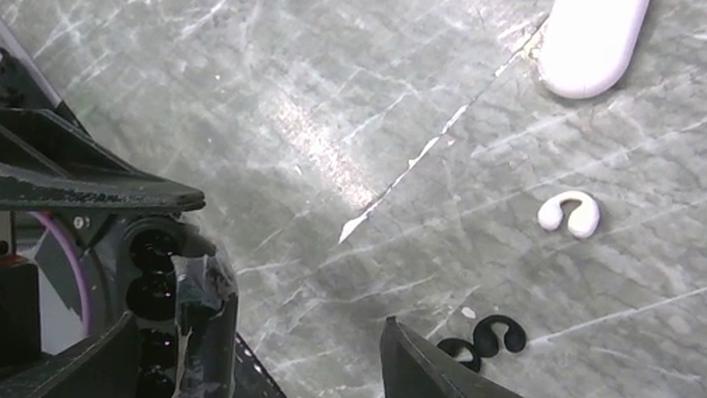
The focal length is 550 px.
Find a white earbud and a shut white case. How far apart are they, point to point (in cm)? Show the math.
White earbud: pixel (576, 219), depth ≈ 27.1 cm
Shut white case: pixel (597, 23), depth ≈ 25.4 cm
Gap in the image plane ≈ 9.0 cm
Depth gap = 27.1 - 25.4 = 1.7 cm
Total distance = √(gap in the image plane² + depth gap²) = √(9.0² + 1.7²) = 9.2 cm
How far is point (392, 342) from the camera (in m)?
0.132
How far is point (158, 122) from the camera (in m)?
0.424
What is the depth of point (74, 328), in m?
0.486
